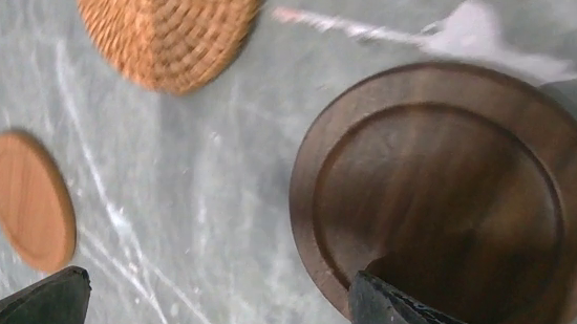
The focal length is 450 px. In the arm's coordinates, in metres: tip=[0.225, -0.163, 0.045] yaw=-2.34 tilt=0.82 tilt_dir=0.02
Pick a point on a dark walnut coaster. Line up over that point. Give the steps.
Dark walnut coaster: pixel (450, 194)
Where the gripper would land: (276, 243)
Gap right in the image ≈ 0.061 m
Gap up in the image ≈ 0.032 m
Image right, in the arm's axes = (cos(yaw), sin(yaw)) = (cos(-2.34), sin(-2.34)) = (-0.696, -0.718)
Image up, in the arm's axes = (-sin(yaw), cos(yaw)) = (0.718, -0.696)
Move = gap right * image right + gap up * image up = 0.061 * (-0.696, -0.718) + 0.032 * (0.718, -0.696) = (-0.019, -0.066) m
New position = tip + move = (0.225, -0.163) + (-0.019, -0.066) = (0.206, -0.229) m
Distance to move = sqrt((-0.019)^2 + (-0.066)^2) = 0.069 m
Lined up before moving (within 0.02 m)? 0.069 >= 0.02, so no
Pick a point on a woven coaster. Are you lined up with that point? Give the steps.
Woven coaster: pixel (166, 16)
Where the gripper would land: (276, 243)
Gap right in the image ≈ -0.046 m
Gap up in the image ≈ 0.082 m
Image right, in the arm's axes = (cos(yaw), sin(yaw)) = (cos(-2.34), sin(-2.34)) = (-0.696, -0.718)
Image up, in the arm's axes = (-sin(yaw), cos(yaw)) = (0.718, -0.696)
Move = gap right * image right + gap up * image up = -0.046 * (-0.696, -0.718) + 0.082 * (0.718, -0.696) = (0.091, -0.024) m
New position = tip + move = (0.225, -0.163) + (0.091, -0.024) = (0.316, -0.187) m
Distance to move = sqrt(0.091^2 + (-0.024)^2) = 0.094 m
Lined up (within 0.02 m)? 0.094 >= 0.02, so no
